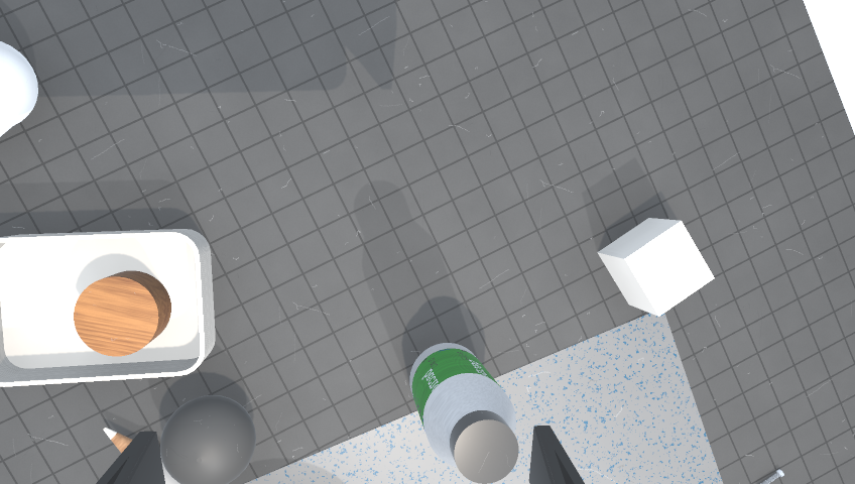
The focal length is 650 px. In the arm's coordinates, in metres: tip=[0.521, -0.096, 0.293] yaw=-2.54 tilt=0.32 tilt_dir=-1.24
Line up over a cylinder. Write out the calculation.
Cylinder: pixel (122, 313)
Going straight down, the gripper lands at: (344, 291)
Gap right in the picture: about -0.120 m
Gap up in the picture: about -0.005 m
Picture right, in the arm's axes = (cos(yaw), sin(yaw)) = (cos(-2.54), sin(-2.54)) = (-0.824, -0.566)
Picture up, in the arm's axes = (-sin(yaw), cos(yaw)) = (0.566, -0.824)
Move = gap right * picture right + gap up * picture up = -0.120 * (-0.824, -0.566) + (-0.005) * (0.566, -0.824) = (0.096, 0.072) m
Target = tip + move = (0.521, -0.096) + (0.096, 0.072) = (0.617, -0.024) m
Distance to move = sqrt(0.096^2 + 0.072^2) = 0.120 m
Already lined up (within 0.02 m)? 0.120 >= 0.02, so no
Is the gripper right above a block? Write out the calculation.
Block: pixel (656, 265)
Going straight down, the gripper lands at: (344, 291)
Gap right in the picture: about 0.181 m
Gap up in the picture: about 0.018 m
Picture right, in the arm's axes = (cos(yaw), sin(yaw)) = (cos(-2.54), sin(-2.54)) = (-0.824, -0.566)
Picture up, in the arm's axes = (-sin(yaw), cos(yaw)) = (0.566, -0.824)
Move = gap right * picture right + gap up * picture up = 0.181 * (-0.824, -0.566) + 0.018 * (0.566, -0.824) = (-0.139, -0.117) m
Target = tip + move = (0.521, -0.096) + (-0.139, -0.117) = (0.382, -0.213) m
Distance to move = sqrt((-0.139)^2 + (-0.117)^2) = 0.182 m
Lined up (within 0.02 m)? 0.182 >= 0.02, so no
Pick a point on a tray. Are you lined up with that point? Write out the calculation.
Tray: pixel (55, 288)
Going straight down, the gripper lands at: (344, 291)
Gap right in the picture: about -0.165 m
Gap up in the picture: about 0.005 m
Picture right, in the arm's axes = (cos(yaw), sin(yaw)) = (cos(-2.54), sin(-2.54)) = (-0.824, -0.566)
Picture up, in the arm's axes = (-sin(yaw), cos(yaw)) = (0.566, -0.824)
Move = gap right * picture right + gap up * picture up = -0.165 * (-0.824, -0.566) + 0.005 * (0.566, -0.824) = (0.139, 0.089) m
Target = tip + move = (0.521, -0.096) + (0.139, 0.089) = (0.660, -0.007) m
Distance to move = sqrt(0.139^2 + 0.089^2) = 0.165 m
Lined up (within 0.02 m)? 0.165 >= 0.02, so no
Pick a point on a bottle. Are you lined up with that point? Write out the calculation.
Bottle: pixel (465, 412)
Going straight down, the gripper lands at: (344, 291)
Gap right in the picture: about 0.056 m
Gap up in the picture: about -0.044 m
Picture right, in the arm's axes = (cos(yaw), sin(yaw)) = (cos(-2.54), sin(-2.54)) = (-0.824, -0.566)
Picture up, in the arm's axes = (-sin(yaw), cos(yaw)) = (0.566, -0.824)
Move = gap right * picture right + gap up * picture up = 0.056 * (-0.824, -0.566) + (-0.044) * (0.566, -0.824) = (-0.071, 0.005) m
Target = tip + move = (0.521, -0.096) + (-0.071, 0.005) = (0.450, -0.091) m
Distance to move = sqrt((-0.071)^2 + 0.005^2) = 0.071 m
Lined up (within 0.02 m)? 0.071 >= 0.02, so no
